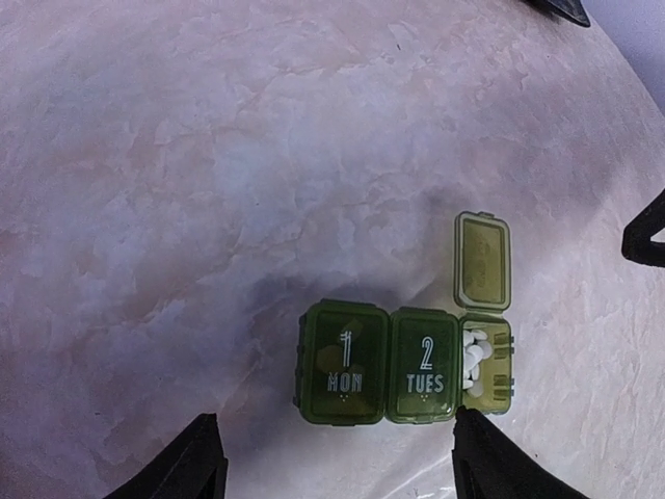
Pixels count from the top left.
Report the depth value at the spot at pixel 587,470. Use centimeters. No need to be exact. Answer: about 16 cm
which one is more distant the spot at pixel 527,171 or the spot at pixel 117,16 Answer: the spot at pixel 527,171
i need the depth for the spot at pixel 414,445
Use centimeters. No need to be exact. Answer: about 14 cm
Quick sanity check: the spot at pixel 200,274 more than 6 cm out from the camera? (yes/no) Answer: yes
